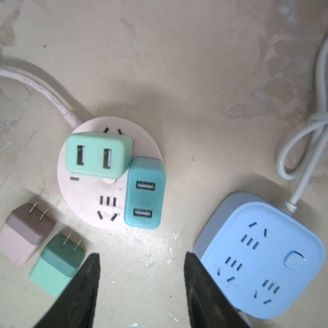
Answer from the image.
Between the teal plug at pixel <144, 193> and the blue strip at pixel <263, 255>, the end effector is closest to the teal plug.
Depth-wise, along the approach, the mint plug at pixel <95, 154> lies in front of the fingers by 0.049 metres.
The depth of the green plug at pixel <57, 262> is 0.191 metres.
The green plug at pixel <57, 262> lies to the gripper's left.
